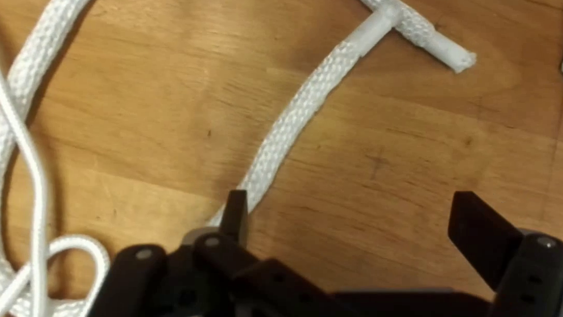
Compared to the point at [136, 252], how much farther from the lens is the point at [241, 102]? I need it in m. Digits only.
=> 0.10
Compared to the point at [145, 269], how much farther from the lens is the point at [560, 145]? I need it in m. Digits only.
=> 0.11
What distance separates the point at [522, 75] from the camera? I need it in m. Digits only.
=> 0.22
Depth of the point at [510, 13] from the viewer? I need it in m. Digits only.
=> 0.22
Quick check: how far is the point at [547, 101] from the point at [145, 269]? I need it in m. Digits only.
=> 0.23
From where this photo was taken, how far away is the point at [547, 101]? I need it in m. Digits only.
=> 0.22
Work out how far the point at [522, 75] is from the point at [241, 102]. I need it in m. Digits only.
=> 0.16
